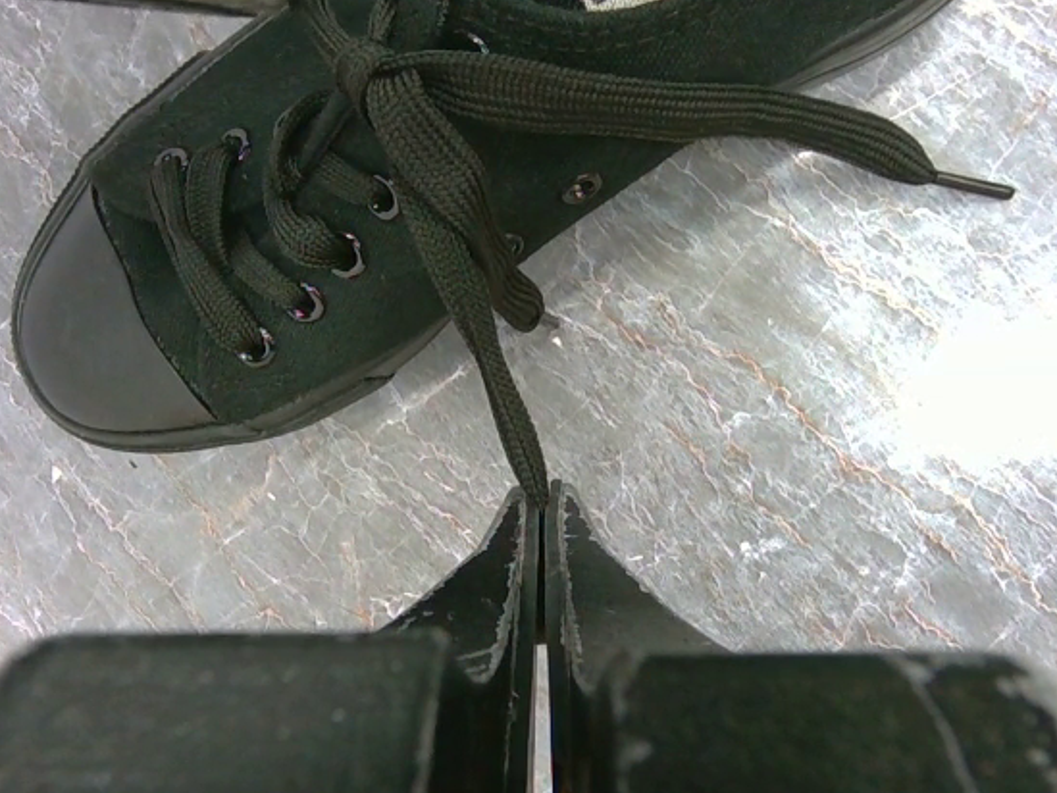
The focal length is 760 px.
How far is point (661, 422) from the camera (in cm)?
18.9
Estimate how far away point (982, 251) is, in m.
0.163
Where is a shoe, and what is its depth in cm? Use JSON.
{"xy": [270, 233], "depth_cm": 15.9}
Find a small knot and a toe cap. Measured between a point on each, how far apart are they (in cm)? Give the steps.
Small knot: pixel (360, 60), depth ≈ 11.5 cm
Toe cap: pixel (91, 358), depth ≈ 17.6 cm
Difference across the image ≈ 9.0 cm
Depth difference = 17.6 − 11.5 = 6.1 cm
Total distance = √(difference across the image² + depth difference²) = √(9.0² + 6.1²) = 10.9 cm
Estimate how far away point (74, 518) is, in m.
0.251
